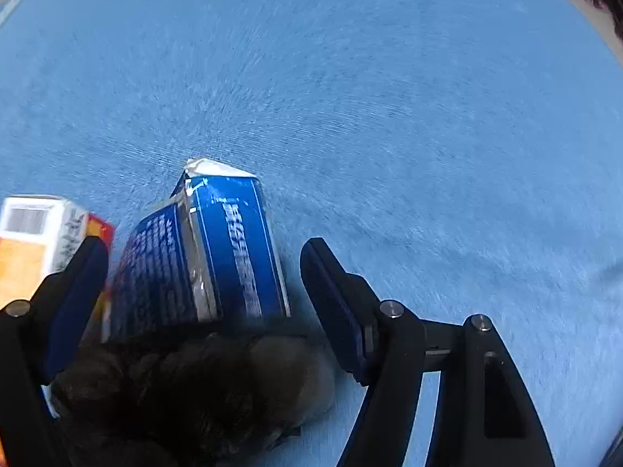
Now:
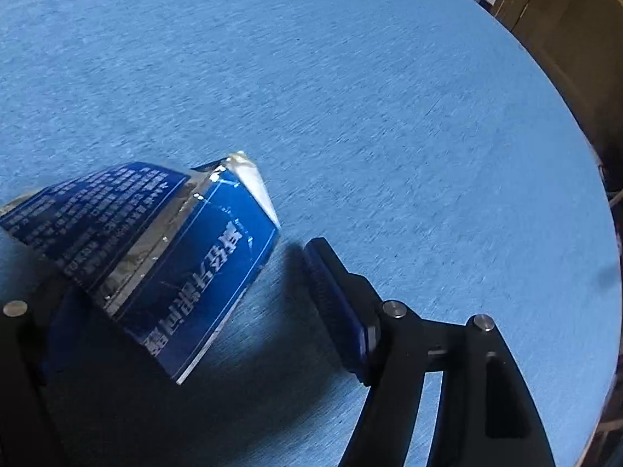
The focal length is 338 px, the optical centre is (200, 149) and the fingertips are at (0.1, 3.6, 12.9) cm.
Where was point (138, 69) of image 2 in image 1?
[128, 121]
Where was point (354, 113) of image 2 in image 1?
[299, 58]
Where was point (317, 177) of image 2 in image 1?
[299, 120]
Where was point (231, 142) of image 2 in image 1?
[225, 133]
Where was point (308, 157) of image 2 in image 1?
[284, 110]
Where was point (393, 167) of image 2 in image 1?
[350, 79]
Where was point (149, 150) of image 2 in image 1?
[172, 174]
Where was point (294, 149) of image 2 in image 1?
[271, 111]
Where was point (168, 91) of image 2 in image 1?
[159, 124]
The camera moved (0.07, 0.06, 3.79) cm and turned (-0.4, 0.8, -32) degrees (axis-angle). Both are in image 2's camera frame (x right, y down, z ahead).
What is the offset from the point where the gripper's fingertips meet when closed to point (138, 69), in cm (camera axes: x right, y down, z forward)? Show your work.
In image 1: (128, 121)
Lens distortion: too large to triangulate
Estimated depth ≈ 17.2 cm
Right of the camera ≈ -3.3 cm
Down from the camera ≈ -4.2 cm
From the fingertips = (right, down, depth) - fingertips = (-3.3, -4.2, 17.2) - (0.1, 3.6, 12.9) = (-3.4, -7.8, 4.3) cm
Would the fingertips close on that exact spot? no
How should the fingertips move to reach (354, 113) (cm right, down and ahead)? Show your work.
In image 1: (299, 58)
Lens distortion: too large to triangulate
Estimated depth ≈ 16.0 cm
Right of the camera ≈ 7.9 cm
Down from the camera ≈ -1.8 cm
From the fingertips = (right, down, depth) - fingertips = (7.9, -1.8, 16.0) - (0.1, 3.6, 12.9) = (7.8, -5.4, 3.1) cm
Would the fingertips close on that exact spot? no
